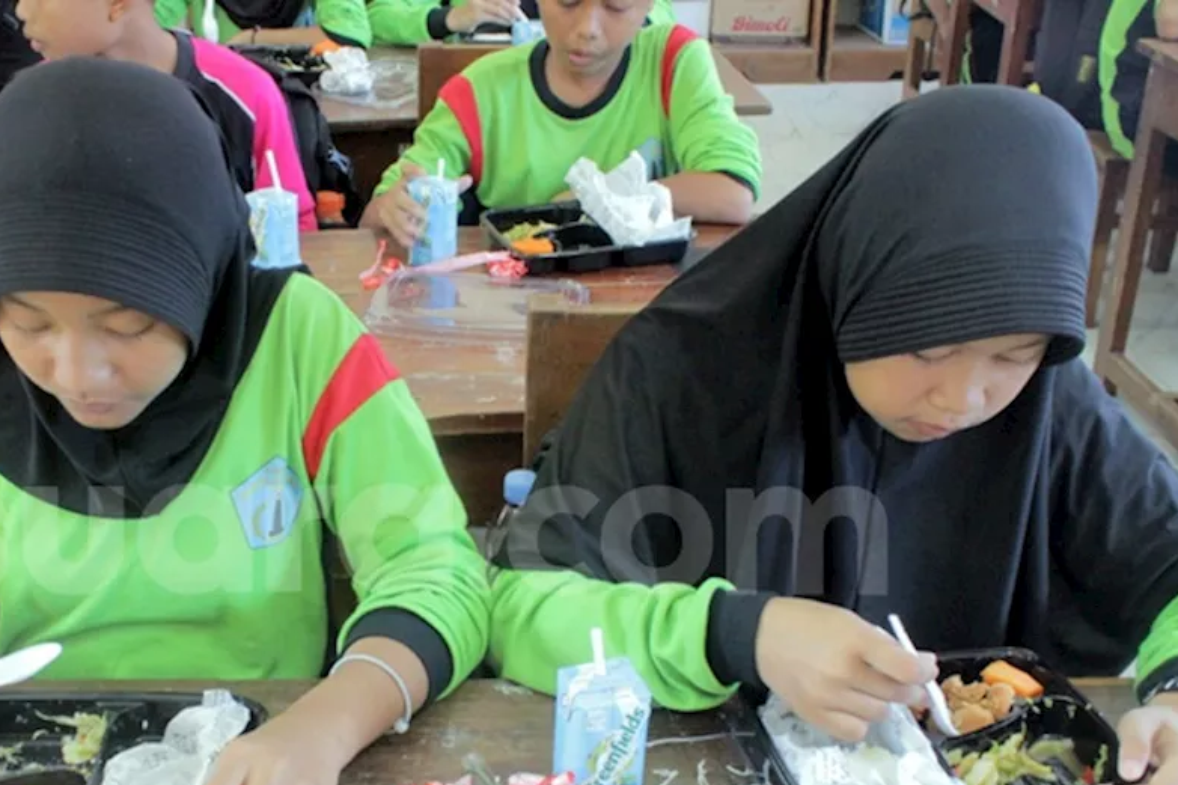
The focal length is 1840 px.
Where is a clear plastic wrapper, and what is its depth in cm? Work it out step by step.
Position in the image: (463, 308)
Edges: (363, 317), (586, 300)
Apparent size = √((586 − 363)² + (317 − 300)²) = 224 px
Actual size ≈ 21.5 cm
Depth = focal length × actual size / apparent size = 1840 × 21.5 / 224 = 176.6 cm
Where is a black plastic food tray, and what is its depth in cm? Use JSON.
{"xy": [21, 763], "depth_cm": 105.4}
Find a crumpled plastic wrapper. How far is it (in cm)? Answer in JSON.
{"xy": [863, 770], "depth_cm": 100.4}
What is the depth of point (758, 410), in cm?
119.2
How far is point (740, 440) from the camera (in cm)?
120.8
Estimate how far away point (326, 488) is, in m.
1.214
